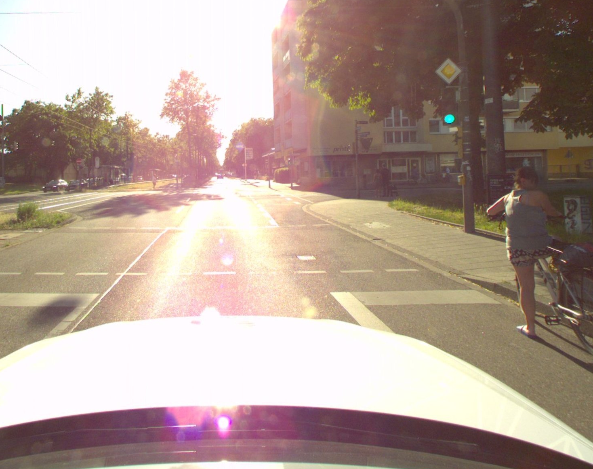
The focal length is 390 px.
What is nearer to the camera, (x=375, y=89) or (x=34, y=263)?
(x=34, y=263)

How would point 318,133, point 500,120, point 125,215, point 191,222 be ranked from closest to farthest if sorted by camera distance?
1. point 500,120
2. point 191,222
3. point 125,215
4. point 318,133

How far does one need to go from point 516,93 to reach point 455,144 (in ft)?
21.8

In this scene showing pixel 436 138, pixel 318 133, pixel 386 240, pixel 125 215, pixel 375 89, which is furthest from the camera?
pixel 436 138

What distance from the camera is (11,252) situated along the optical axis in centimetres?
692

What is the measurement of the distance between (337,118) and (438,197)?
947 inches

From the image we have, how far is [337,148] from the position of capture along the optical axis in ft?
130

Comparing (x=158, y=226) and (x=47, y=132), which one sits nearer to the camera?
(x=158, y=226)

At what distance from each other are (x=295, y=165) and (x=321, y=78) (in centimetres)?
3304

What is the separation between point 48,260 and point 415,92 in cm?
1661

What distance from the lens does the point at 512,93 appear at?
19.8 m

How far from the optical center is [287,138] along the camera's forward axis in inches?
1711

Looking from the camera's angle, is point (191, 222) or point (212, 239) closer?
point (212, 239)

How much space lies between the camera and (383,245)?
858 centimetres

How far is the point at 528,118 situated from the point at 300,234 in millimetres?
6111

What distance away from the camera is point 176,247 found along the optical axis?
7.85m

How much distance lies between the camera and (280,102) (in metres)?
44.6

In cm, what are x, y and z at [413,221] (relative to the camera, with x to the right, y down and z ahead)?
(296, -39, 1113)

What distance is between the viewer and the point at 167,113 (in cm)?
4522

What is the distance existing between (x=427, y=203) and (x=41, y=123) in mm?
63286

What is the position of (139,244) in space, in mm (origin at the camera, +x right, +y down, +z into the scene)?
(-3341, 264, 8085)

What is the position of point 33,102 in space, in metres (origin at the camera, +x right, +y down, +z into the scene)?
(-52.13, -25.20, 67.18)

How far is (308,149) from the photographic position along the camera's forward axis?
39.7 metres
